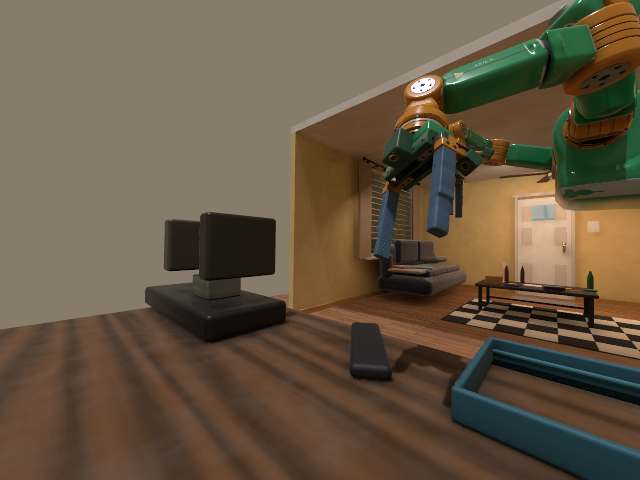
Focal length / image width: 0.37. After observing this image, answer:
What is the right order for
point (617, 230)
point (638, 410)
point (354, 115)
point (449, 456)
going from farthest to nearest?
point (617, 230) > point (354, 115) > point (638, 410) > point (449, 456)

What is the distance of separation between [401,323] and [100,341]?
344.1cm

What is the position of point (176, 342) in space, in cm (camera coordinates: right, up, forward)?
(-25.3, -18.1, 44.3)

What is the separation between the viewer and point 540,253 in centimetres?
541.1

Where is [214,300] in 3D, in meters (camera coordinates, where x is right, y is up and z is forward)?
(-0.232, -0.133, 0.553)

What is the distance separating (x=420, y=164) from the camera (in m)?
0.31

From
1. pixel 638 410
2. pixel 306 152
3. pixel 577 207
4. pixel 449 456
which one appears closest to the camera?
pixel 449 456

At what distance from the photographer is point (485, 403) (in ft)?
0.76

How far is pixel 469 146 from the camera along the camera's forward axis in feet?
2.45

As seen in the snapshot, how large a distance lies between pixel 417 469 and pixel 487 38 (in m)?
2.93

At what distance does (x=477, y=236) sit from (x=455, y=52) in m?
5.17

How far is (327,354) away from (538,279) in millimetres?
6914

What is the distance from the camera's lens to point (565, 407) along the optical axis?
0.28m

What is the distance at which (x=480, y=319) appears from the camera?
141.03 inches

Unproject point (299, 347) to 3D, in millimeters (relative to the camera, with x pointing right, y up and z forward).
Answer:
(-35, -183, 428)

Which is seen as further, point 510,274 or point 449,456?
point 510,274

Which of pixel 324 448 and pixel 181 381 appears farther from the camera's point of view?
pixel 181 381

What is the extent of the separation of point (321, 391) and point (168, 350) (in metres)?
0.27

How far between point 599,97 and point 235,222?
2.008ft

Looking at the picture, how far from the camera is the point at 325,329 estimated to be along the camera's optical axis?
521 millimetres

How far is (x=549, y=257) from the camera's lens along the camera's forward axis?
5.31 m

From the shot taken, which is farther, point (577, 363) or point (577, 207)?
point (577, 207)

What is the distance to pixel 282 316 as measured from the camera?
551mm
